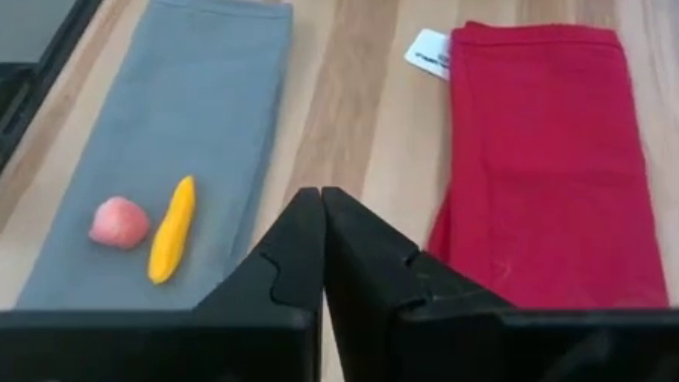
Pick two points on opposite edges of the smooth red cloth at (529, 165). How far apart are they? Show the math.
True size ~ 11.8 cm
Opposite edges: (452, 164), (644, 168)
Apparent size = sqrt((644 - 452)**2 + (168 - 164)**2) = 192 px
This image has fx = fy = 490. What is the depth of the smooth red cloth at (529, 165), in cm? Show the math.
Distance from the camera = focal length * true size / apparent size = 490 * 11.8 / 192 = 30.1 cm
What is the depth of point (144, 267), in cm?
27.9
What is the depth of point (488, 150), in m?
0.304
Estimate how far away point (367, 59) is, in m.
0.358
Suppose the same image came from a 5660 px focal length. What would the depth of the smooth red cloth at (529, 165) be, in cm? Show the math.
Distance from the camera = focal length * true size / apparent size = 5660 * 11.8 / 192 = 347.9 cm
